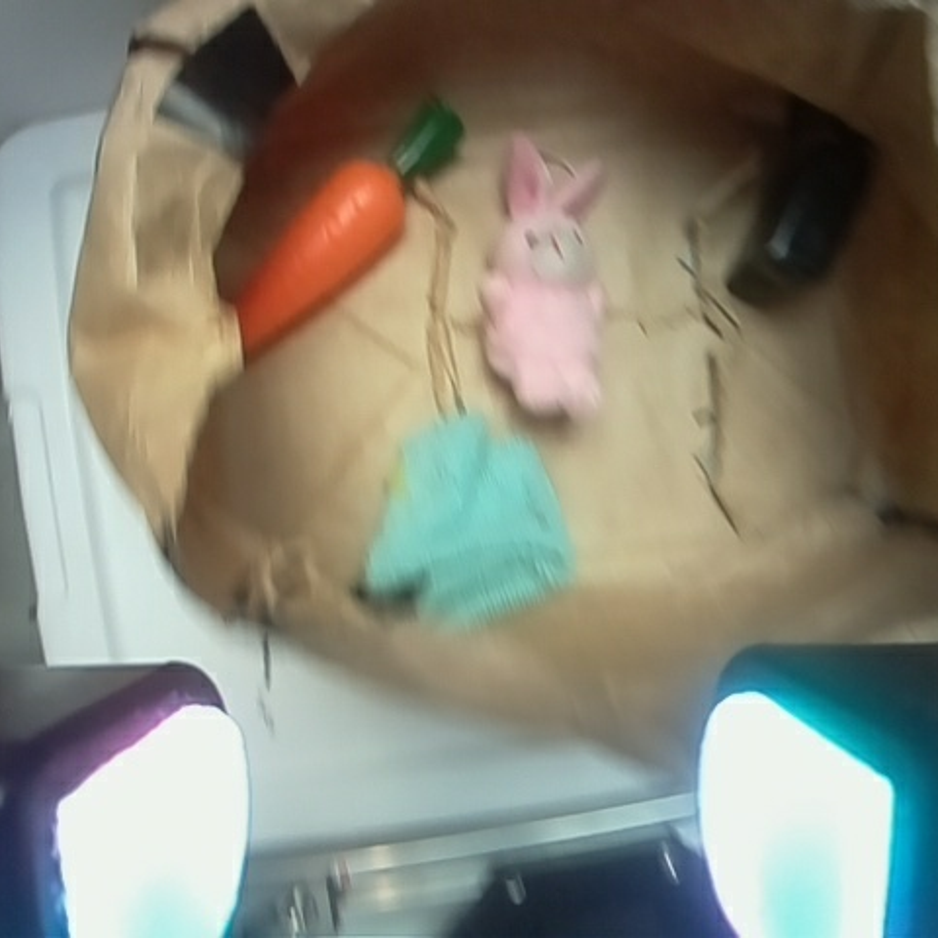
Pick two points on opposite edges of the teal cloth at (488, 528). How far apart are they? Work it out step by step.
True span ≈ 7.3 cm
Opposite edges: (389, 495), (570, 557)
Span in pixels = √((570 - 389)² + (557 - 495)²) = 191 px
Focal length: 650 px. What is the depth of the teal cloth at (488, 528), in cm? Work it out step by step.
Distance from the camera = focal length · true span / span in pixels = 650 · 7.3 / 191 = 24.8 cm
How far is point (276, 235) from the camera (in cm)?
24.1
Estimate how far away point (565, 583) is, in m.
0.245
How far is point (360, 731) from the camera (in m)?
0.247
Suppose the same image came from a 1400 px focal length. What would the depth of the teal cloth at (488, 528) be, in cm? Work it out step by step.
Distance from the camera = focal length · true span / span in pixels = 1400 · 7.3 / 191 = 53.5 cm
